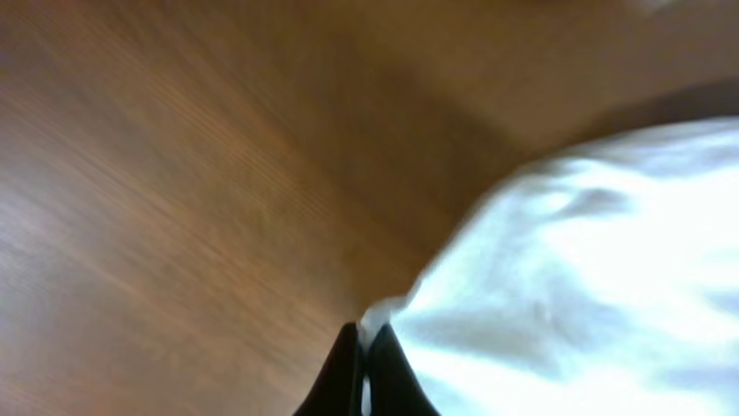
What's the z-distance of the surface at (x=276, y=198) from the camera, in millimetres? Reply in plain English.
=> The surface at (x=276, y=198) sits 176 millimetres from the camera.
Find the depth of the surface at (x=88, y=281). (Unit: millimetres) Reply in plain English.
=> The surface at (x=88, y=281) appears at a camera distance of 171 millimetres.
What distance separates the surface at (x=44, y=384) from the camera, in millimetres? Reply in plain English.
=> Looking through the camera, the surface at (x=44, y=384) is about 175 millimetres away.
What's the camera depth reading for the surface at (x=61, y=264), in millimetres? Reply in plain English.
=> Relative to the camera, the surface at (x=61, y=264) sits at a depth of 168 millimetres.
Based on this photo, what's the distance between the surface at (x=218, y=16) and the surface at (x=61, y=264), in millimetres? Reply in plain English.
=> The 3D distance between the surface at (x=218, y=16) and the surface at (x=61, y=264) comes to 131 millimetres.
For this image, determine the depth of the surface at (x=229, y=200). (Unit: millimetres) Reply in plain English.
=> Relative to the camera, the surface at (x=229, y=200) sits at a depth of 173 millimetres.
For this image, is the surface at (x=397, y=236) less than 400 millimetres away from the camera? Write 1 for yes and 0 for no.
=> 1
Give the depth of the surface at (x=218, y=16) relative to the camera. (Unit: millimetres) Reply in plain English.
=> The surface at (x=218, y=16) has a depth from the camera of 160 millimetres.
